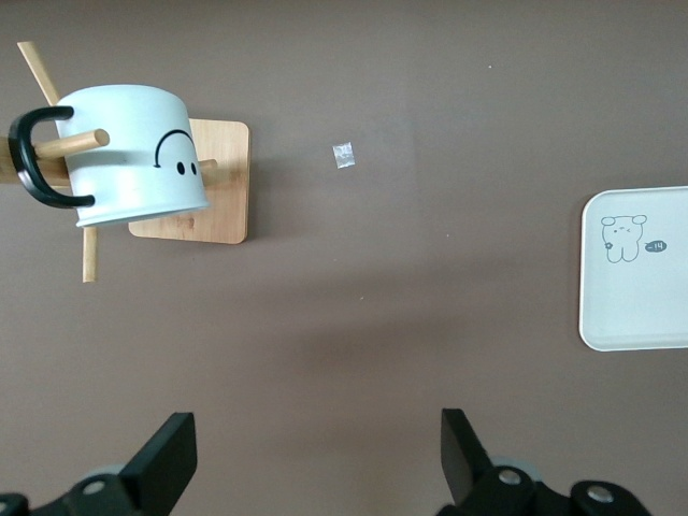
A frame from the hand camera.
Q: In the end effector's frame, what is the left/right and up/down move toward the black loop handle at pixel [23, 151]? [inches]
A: 7.1 inches left, 4.7 inches up
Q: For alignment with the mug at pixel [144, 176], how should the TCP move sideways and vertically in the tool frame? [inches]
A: 5.0 inches left, 4.3 inches up
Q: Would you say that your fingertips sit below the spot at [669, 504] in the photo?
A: no
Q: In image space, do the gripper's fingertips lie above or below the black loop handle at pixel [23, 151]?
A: below
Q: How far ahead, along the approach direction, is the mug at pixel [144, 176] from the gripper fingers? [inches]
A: 4.9 inches
